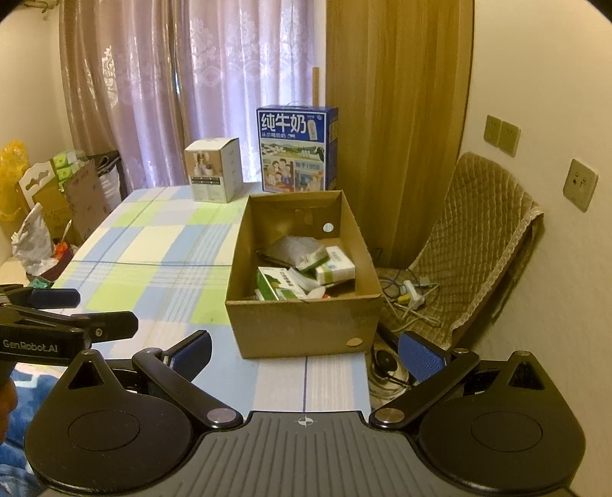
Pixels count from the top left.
the surface at (393, 55) ↔ the worktop @ (152, 244) distance: 92.3 cm
the quilted chair @ (477, 244)-the white medicine box @ (337, 265) closer to camera: the white medicine box
estimated depth of the green-and-white carton @ (277, 283): 47.6 cm
the cardboard box @ (301, 325) z-depth: 39.7 cm
